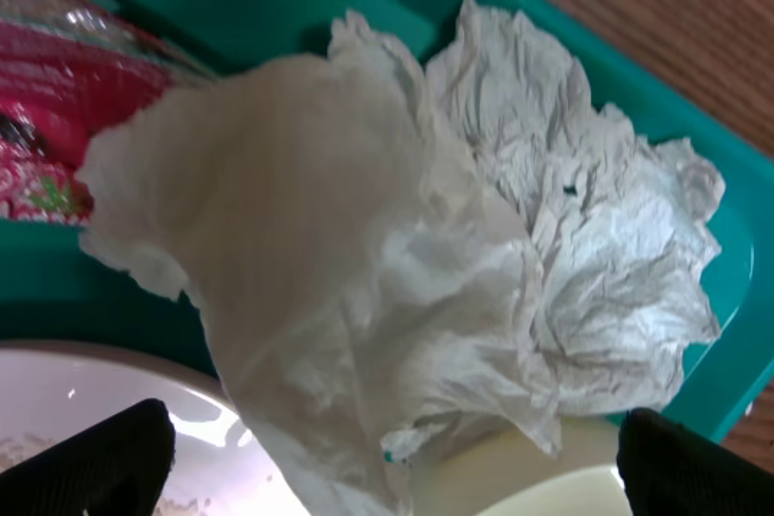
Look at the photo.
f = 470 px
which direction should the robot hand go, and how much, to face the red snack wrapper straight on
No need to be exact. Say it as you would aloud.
seven centimetres to the left, six centimetres up
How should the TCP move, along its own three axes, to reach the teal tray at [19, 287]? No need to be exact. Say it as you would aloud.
ten centimetres to the left, one centimetre up, four centimetres forward
